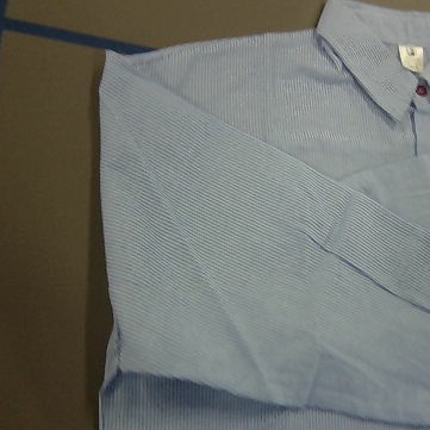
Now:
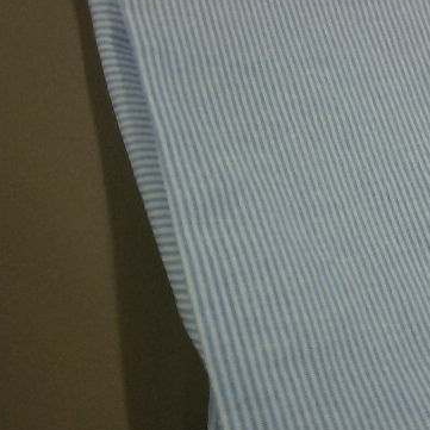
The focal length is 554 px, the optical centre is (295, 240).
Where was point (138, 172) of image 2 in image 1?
[104, 229]
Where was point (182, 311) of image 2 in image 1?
[108, 292]
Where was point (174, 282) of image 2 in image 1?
[108, 279]
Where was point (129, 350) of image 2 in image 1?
[83, 303]
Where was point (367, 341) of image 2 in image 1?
[184, 321]
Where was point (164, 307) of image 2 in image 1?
[102, 289]
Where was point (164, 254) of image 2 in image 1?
[107, 267]
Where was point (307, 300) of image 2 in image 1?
[163, 299]
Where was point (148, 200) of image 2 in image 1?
[105, 242]
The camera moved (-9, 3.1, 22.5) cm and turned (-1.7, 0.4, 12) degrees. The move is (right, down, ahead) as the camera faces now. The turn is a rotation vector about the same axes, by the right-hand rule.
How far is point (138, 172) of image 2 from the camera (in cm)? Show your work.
In image 1: (104, 229)
Lens distortion: small
With the camera's turn undone = (104, 229) rotated by (1.7, -0.4, -12) degrees = (100, 253)
Parallax in y = 253 - 172 = 81 px
Pixels from centre = 253 - 240 = 13 px
Depth = (focal length * move down - pixels from centre * move ahead) / parallax = (554 * 3.1 - 13 * 22.5) / 81 = (1717.4 - 292.5) / 81 = 1424.9 / 81 = 17.6 cm
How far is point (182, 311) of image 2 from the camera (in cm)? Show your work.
In image 1: (108, 292)
Lens distortion: small
With the camera's turn undone = (108, 292) rotated by (1.7, -0.4, -12) degrees = (118, 314)
Parallax in x = 118 - 182 = -64 px
Pixels from centre = 118 - 295 = -177 px
Depth = (focal length * move right - pixels from centre * move ahead) / parallax = (554 * (-9) - (-177) * 22.5) / (-64) = (-4986 - (-3982.5)) / (-64) = -1003.5 / (-64) = 15.7 cm
